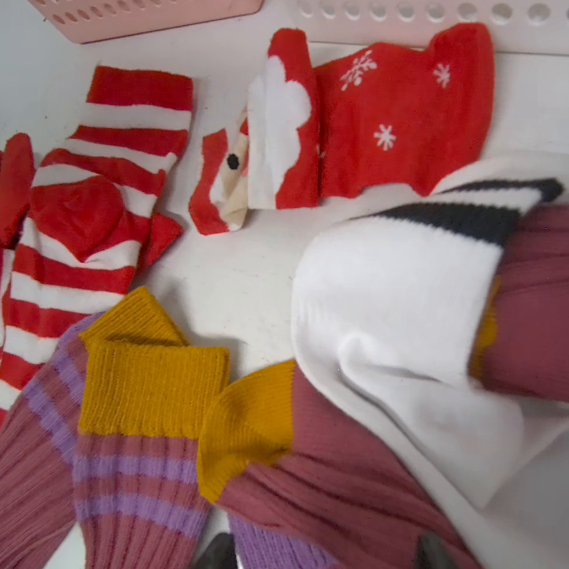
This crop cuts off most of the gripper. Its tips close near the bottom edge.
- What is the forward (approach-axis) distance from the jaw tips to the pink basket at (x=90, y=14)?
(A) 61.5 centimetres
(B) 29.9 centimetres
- B
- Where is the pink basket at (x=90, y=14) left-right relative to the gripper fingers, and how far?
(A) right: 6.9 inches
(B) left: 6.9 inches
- B
